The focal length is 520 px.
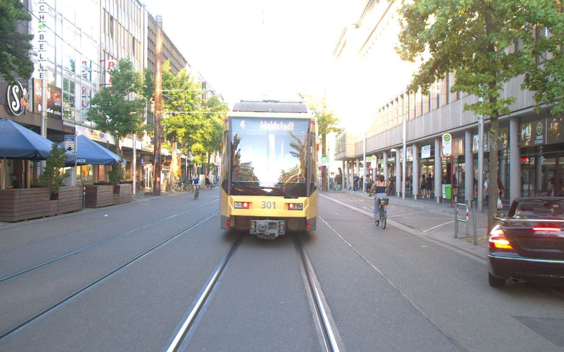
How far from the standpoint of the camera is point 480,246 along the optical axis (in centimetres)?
1253

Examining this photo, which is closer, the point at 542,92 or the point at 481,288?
the point at 481,288

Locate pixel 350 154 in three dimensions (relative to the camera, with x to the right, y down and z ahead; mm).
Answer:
(8185, -2491, 62328)

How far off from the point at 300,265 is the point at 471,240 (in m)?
7.00

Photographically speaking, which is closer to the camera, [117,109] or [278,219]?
[278,219]

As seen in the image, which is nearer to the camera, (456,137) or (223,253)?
(223,253)

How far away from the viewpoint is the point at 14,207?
16.3 m

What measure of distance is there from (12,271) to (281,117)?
6.27 m

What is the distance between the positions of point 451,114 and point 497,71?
14308mm

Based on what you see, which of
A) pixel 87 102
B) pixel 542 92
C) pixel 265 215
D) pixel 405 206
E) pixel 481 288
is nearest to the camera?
pixel 481 288

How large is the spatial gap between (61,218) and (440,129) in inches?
824

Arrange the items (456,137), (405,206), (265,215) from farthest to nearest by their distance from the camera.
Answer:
(456,137)
(405,206)
(265,215)

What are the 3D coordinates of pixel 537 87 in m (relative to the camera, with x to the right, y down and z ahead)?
(7.41, -2.46, 15.03)

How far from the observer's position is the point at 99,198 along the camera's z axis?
79.0 feet

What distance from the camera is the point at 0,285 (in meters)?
7.31

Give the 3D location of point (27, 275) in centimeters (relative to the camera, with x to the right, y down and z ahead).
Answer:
(-395, 147, 807)

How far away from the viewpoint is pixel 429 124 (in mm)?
31853

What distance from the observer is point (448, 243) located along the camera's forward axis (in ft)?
43.5

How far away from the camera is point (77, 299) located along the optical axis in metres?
6.51

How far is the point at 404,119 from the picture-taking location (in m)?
38.1

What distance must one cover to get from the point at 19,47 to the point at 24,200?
15.2 ft

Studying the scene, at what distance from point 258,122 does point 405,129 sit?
2652 centimetres

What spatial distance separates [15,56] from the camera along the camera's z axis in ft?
55.7
